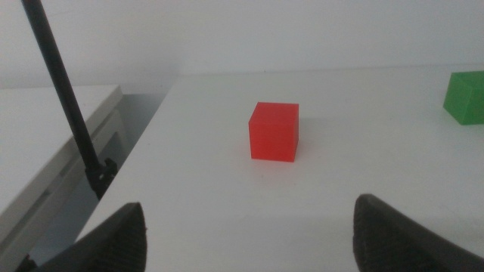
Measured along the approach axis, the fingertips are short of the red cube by 248 mm.
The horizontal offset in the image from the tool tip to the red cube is 31 mm to the right.
